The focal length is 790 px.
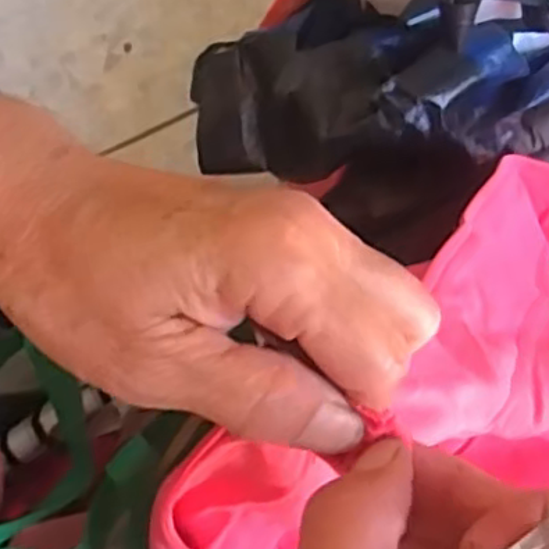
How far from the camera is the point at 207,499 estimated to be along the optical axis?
0.310 metres

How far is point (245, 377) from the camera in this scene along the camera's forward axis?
7.94 inches

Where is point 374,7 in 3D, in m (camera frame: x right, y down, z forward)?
(0.067, -0.180, 0.514)

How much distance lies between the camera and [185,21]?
2.553 feet

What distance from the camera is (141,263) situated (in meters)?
0.198

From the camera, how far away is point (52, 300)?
0.205m

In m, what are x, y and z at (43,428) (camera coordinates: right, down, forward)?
(-0.149, 0.098, 0.560)

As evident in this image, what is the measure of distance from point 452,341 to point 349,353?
13.8 cm

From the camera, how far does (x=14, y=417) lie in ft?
1.906

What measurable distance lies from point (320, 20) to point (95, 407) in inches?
11.84

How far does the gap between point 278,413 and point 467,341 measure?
15.5 centimetres

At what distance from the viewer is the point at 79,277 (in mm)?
202

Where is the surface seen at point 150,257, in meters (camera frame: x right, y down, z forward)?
(-0.030, -0.005, 0.198)

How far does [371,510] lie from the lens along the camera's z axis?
7.74 inches

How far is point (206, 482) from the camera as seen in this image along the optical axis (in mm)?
303
